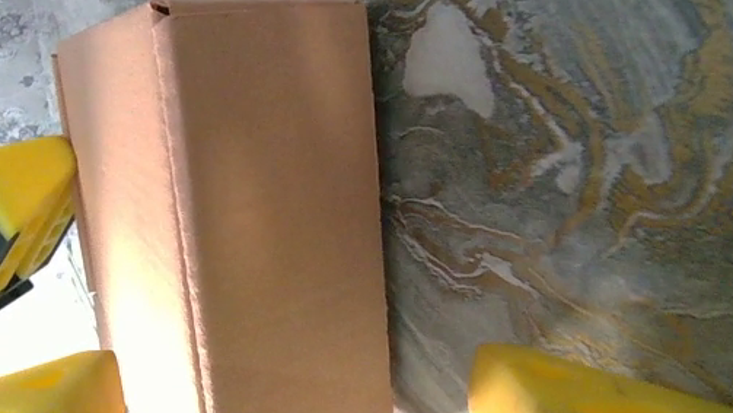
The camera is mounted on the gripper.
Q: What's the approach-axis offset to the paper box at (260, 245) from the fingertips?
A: 1.5 cm
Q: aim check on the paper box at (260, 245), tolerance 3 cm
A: yes
